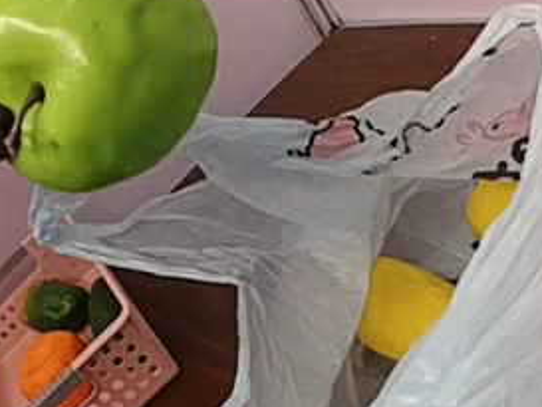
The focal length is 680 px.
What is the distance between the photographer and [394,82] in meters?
0.718

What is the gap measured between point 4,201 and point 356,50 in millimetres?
465

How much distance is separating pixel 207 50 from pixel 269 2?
2.509 feet

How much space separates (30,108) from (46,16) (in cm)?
2.8

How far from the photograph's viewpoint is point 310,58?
0.885 metres

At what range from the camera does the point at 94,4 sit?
0.185 metres

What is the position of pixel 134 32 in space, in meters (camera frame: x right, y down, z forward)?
(-0.039, -0.049, 0.187)

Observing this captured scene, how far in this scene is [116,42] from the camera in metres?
0.185

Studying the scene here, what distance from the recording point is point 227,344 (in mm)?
546

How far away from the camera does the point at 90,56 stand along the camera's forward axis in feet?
0.602

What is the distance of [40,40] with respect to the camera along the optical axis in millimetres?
186

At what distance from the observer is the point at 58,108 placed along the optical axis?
188 millimetres

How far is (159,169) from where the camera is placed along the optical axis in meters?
0.875

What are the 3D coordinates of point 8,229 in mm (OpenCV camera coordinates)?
(-315, 25, 770)

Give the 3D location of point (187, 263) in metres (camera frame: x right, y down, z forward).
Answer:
(-0.039, 0.028, 0.316)
